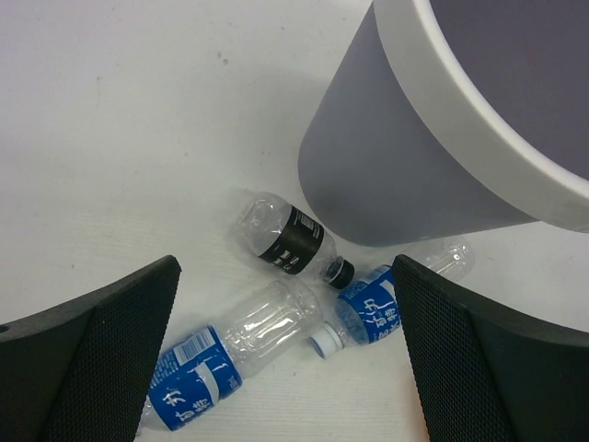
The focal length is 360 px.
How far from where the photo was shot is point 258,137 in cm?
42.7

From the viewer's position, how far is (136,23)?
1.360ft

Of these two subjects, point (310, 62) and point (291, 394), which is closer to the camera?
point (291, 394)

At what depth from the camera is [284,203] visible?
1.168 feet

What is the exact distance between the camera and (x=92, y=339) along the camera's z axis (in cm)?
9.2

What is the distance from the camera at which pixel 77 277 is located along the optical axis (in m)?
0.339

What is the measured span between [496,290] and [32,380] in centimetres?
51.7

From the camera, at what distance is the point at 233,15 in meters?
0.456

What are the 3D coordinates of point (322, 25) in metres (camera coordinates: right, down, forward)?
(0.031, -0.276, 0.495)

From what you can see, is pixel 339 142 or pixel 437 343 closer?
pixel 437 343

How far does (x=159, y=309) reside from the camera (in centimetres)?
13.4

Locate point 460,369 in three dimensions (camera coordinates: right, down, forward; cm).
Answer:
(4.0, 3.6, 8.8)

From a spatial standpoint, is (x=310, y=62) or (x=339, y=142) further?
(x=310, y=62)

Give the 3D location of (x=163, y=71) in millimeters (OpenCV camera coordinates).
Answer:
(-158, -176, 411)

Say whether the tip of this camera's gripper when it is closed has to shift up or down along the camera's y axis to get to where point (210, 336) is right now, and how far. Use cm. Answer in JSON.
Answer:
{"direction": "down", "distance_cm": 7.3}

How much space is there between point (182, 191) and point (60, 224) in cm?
12.0

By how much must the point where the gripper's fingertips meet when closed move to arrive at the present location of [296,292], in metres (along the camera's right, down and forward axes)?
(0.005, 0.040, 0.189)

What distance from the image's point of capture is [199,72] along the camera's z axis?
424 mm

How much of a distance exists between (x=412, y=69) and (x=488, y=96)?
0.252 m

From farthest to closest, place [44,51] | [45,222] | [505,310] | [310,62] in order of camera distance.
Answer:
[310,62] > [44,51] > [45,222] > [505,310]

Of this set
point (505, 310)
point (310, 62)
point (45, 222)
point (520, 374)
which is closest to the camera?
point (520, 374)

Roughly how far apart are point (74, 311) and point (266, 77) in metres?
0.413

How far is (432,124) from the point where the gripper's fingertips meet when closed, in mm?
115

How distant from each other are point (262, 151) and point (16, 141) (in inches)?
9.75

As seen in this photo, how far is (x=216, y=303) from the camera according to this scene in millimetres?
370

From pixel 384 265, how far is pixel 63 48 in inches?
16.57

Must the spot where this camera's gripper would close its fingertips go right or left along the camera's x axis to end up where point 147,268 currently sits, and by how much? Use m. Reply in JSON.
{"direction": "left", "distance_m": 0.049}
